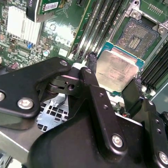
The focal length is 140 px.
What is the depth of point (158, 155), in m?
0.07
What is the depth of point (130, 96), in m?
0.14
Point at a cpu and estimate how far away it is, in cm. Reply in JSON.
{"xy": [118, 70], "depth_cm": 14.6}
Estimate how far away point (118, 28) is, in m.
0.20
